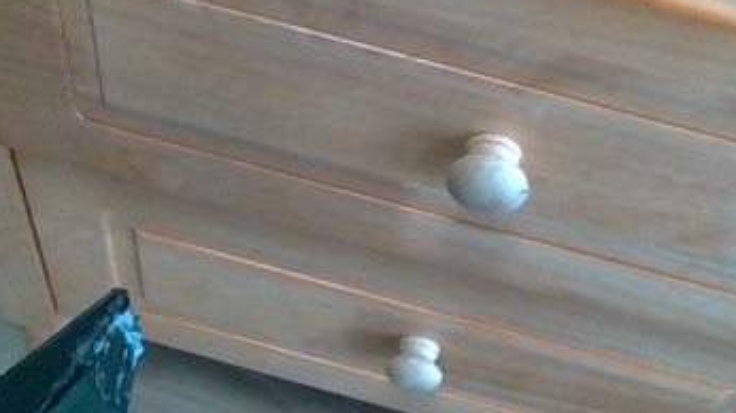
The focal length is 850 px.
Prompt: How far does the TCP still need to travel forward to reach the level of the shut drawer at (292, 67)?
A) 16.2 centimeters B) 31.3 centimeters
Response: A

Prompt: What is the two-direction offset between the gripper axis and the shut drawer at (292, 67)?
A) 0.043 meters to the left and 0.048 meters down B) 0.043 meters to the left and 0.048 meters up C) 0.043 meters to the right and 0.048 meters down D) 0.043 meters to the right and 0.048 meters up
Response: A

